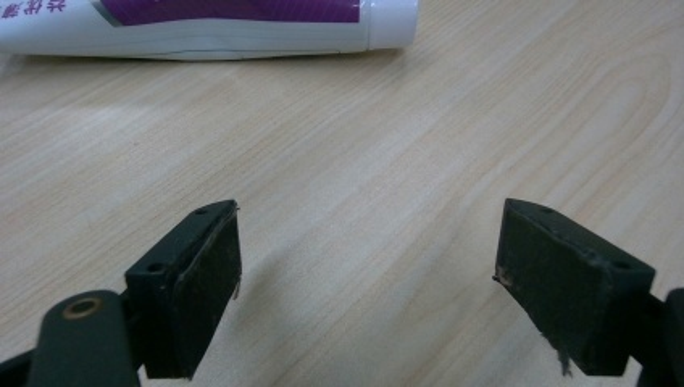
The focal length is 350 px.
In this image, is the point at [552, 270] over 10 cm away from the camera? (yes/no)
Answer: no
which is nearer, the point at [68, 162] or the point at [642, 84]
Answer: the point at [68, 162]
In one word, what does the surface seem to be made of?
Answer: Wood
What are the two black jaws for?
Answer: Gripping and holding objects
So how far away from us is the purple-and-white toothpaste tube at [210, 24] in this picture?
Answer: roughly 14.4 cm
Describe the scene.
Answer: A white and purple tube with a white cap lies on a pale wood-grain surface, partly cut off by the top of the photo. Two black gripper jaws, open and empty, reach in from the lower left and lower right.
Let me check the distance from the purple-and-white toothpaste tube at [210, 24] to the point at [97, 107].
Answer: roughly 5.9 cm
